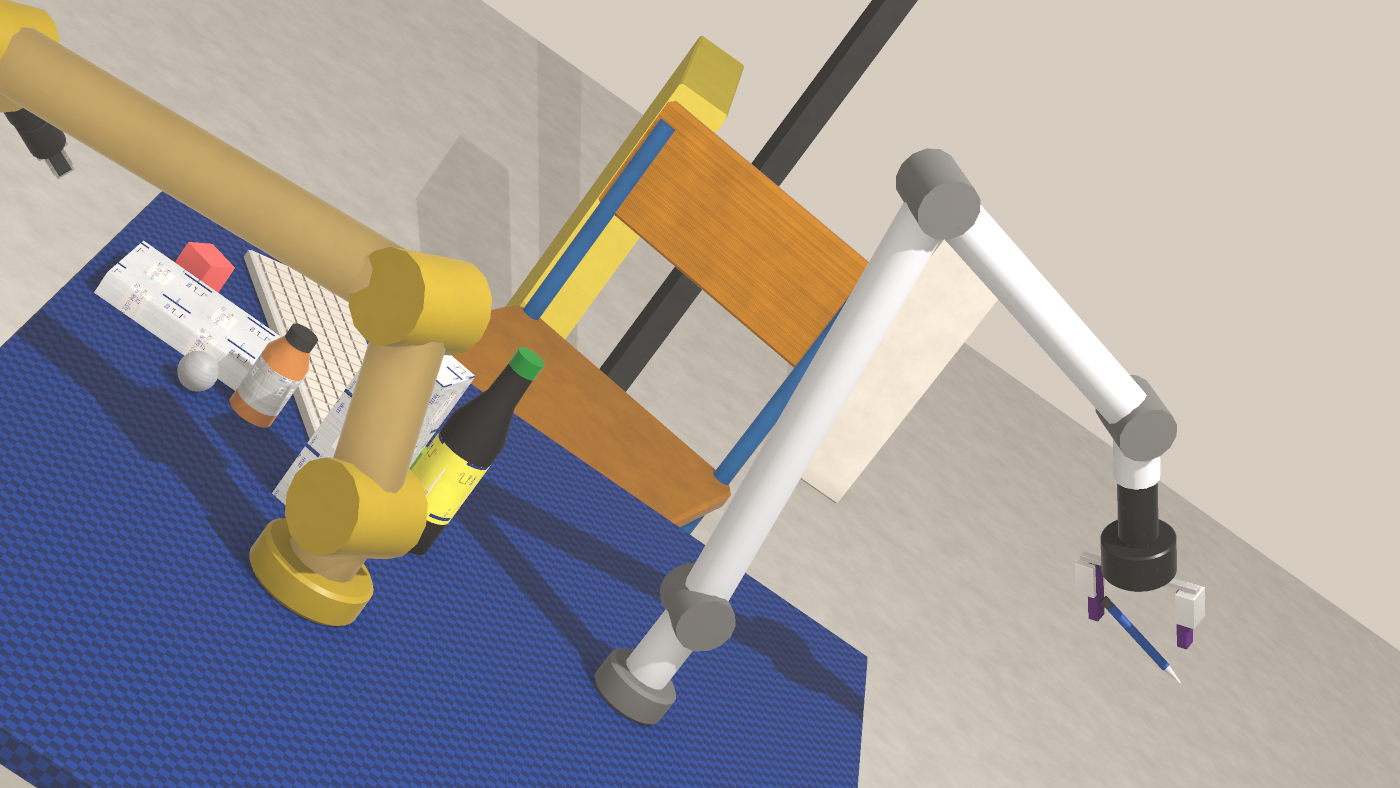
Q: distance between the cube @ <205, 264> and the bottle @ <274, 376>?
A: 0.08 meters
B: 0.14 meters
C: 0.23 meters
D: 0.05 meters

C

Find the depth of the book @ <185, 312>.
A: 1.79 meters
B: 1.12 meters
C: 2.86 meters

C

What depth would a depth sensor at the camera report for the cube @ <205, 264>?
A: 12.68 meters
B: 2.96 meters
C: 6.13 meters

B

What is the distance between the camera and the bottle @ <274, 376>?
A: 2.79 meters
B: 1.30 meters

A

Which is nearest the camera out of the point at <186, 159> and the point at <93, 57>?
A: the point at <93, 57>
B: the point at <186, 159>

B

Give the depth of the point at <25, 94> relative to the camera.
A: 0.56 meters
B: 1.55 meters
C: 2.57 meters
D: 0.94 meters

C

Work out how far the point at <385, 728> is from the camera's viewpoint.
A: 4.90 meters
B: 2.49 meters
C: 3.49 meters
D: 1.77 meters

B

For this photo, is the point at <561, 695> or the point at <510, 440> closer to the camera?
A: the point at <561, 695>
B: the point at <510, 440>

A

